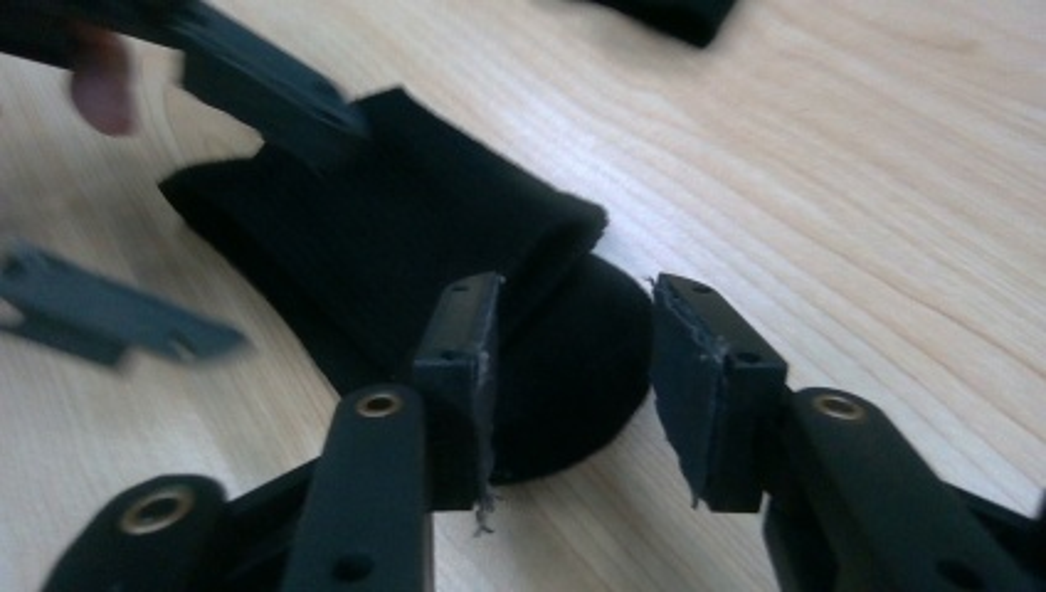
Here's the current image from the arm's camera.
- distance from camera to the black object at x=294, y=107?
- 11.6 cm
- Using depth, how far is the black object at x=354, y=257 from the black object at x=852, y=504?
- 14.0 cm
